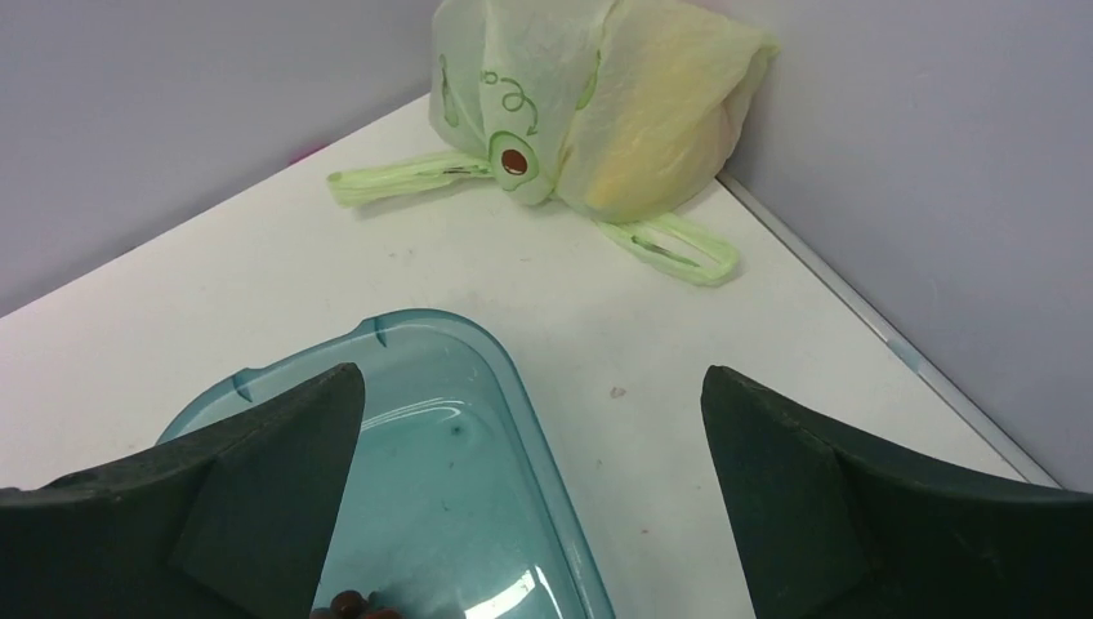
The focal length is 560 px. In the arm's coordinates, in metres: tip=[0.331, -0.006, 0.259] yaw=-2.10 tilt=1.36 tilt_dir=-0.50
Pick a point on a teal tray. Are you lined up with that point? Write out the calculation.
Teal tray: at (456, 540)
Going straight down, the gripper lands at: (593, 514)
Gap right in the image ~ -0.093 m
Gap up in the image ~ -0.015 m
Image right, in the arm's axes = (cos(yaw), sin(yaw)) = (cos(-2.10), sin(-2.10)) = (-0.505, -0.863)
Image up, in the arm's axes = (-sin(yaw), cos(yaw)) = (0.863, -0.505)
Move = gap right * image right + gap up * image up = -0.093 * (-0.505, -0.863) + (-0.015) * (0.863, -0.505) = (0.034, 0.088) m
Target = tip + move = (0.331, -0.006) + (0.034, 0.088) = (0.365, 0.082) m
Length of the move = sqrt(0.034**2 + 0.088**2) = 0.094 m
Lined up (within 0.02 m)? 0.094 >= 0.02, so no
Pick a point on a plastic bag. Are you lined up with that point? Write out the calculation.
Plastic bag: at (589, 99)
Going straight down, the gripper lands at: (593, 514)
Gap right in the image ~ 0.017 m
Gap up in the image ~ 0.262 m
Image right, in the arm's axes = (cos(yaw), sin(yaw)) = (cos(-2.10), sin(-2.10)) = (-0.505, -0.863)
Image up, in the arm's axes = (-sin(yaw), cos(yaw)) = (0.863, -0.505)
Move = gap right * image right + gap up * image up = 0.017 * (-0.505, -0.863) + 0.262 * (0.863, -0.505) = (0.218, -0.147) m
Target = tip + move = (0.331, -0.006) + (0.218, -0.147) = (0.549, -0.153) m
Length of the move = sqrt(0.218**2 + (-0.147)**2) = 0.263 m
Lined up (within 0.02 m)? 0.263 >= 0.02, so no
